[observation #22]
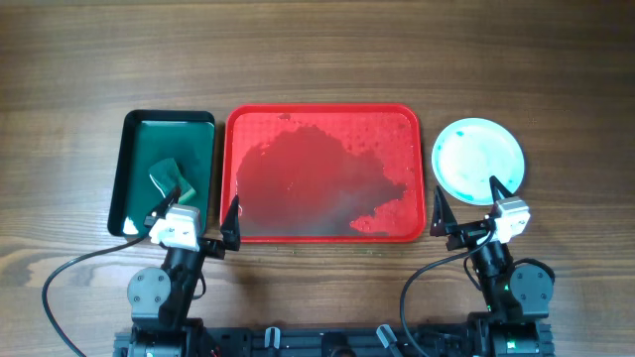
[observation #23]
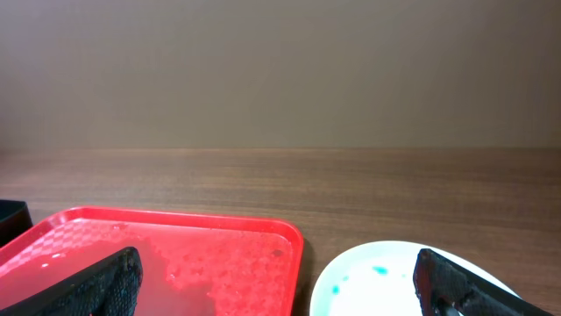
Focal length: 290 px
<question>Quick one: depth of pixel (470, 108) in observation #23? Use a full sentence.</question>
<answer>In camera coordinates, pixel (470, 108) in observation #23 has a depth of 540 mm.</answer>
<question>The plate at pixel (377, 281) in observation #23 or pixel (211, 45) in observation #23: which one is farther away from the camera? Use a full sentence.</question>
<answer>Of the plate at pixel (377, 281) in observation #23 and pixel (211, 45) in observation #23, the more remote from the camera is pixel (211, 45) in observation #23.</answer>
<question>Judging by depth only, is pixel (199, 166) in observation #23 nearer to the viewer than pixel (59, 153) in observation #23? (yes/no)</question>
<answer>Yes</answer>
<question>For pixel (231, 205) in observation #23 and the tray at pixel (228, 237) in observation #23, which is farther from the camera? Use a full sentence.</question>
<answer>Comparing the tray at pixel (228, 237) in observation #23 and pixel (231, 205) in observation #23, the more distant object is pixel (231, 205) in observation #23.</answer>
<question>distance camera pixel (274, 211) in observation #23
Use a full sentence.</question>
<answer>The camera sees pixel (274, 211) in observation #23 at a depth of 430 mm.</answer>
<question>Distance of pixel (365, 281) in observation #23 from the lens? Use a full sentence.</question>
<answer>From the lens, pixel (365, 281) in observation #23 is about 291 mm away.</answer>
